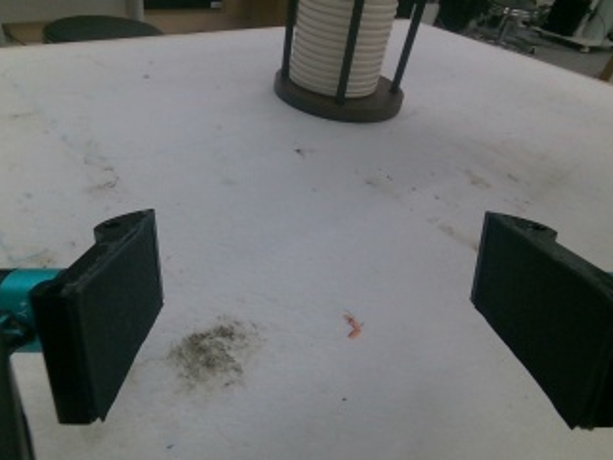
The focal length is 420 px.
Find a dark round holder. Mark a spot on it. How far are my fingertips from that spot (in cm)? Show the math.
Where the fingertips would meet: at (315, 257), depth ≈ 11.4 cm
Dark round holder: at (368, 110), depth ≈ 31.2 cm
Forward = object depth - fingertip depth = 31.2 - 11.4 = 19.8 cm
Right of the fingertips ≈ 5.7 cm
Down from the fingertips ≈ -9.7 cm
Straight-line distance = √(forward² + right² + down²) = √(19.8² + 5.7² + (-9.7)²) = 22.8 cm
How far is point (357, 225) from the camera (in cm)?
21.4
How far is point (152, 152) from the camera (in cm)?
24.4
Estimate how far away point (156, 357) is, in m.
0.14
